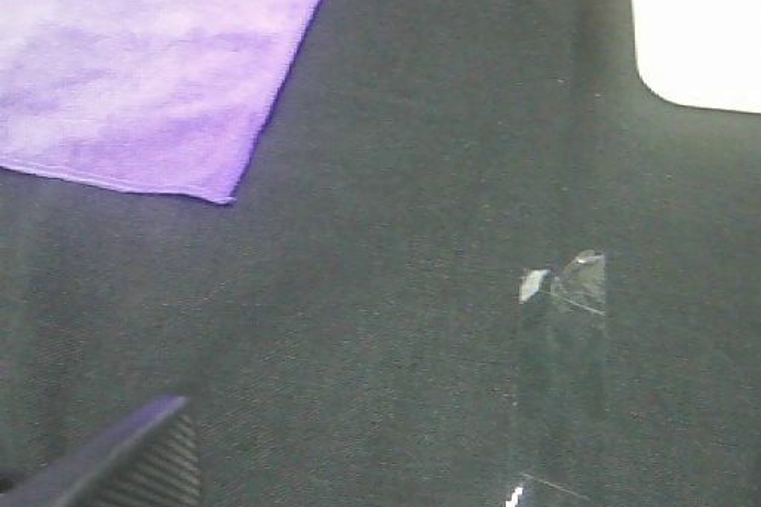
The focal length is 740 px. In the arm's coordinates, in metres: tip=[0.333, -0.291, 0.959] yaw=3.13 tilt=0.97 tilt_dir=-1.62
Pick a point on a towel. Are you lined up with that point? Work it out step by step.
Towel: at (150, 39)
Going straight down, the gripper lands: below the picture
Gap right in the picture: about -0.185 m
Gap up in the picture: about 0.341 m
Picture right, in the arm's axes = (cos(yaw), sin(yaw)) = (cos(3.13), sin(3.13)) = (-1.000, 0.012)
Picture up, in the arm's axes = (-sin(yaw), cos(yaw)) = (-0.012, -1.000)
Move = gap right * picture right + gap up * picture up = -0.185 * (-1.000, 0.012) + 0.341 * (-0.012, -1.000) = (0.181, -0.343) m
New position = tip + move = (0.333, -0.291) + (0.181, -0.343) = (0.514, -0.634) m
Length of the move = sqrt(0.181^2 + (-0.343)^2) = 0.388 m
Lined up (within 0.02 m)? 0.388 >= 0.02, so no
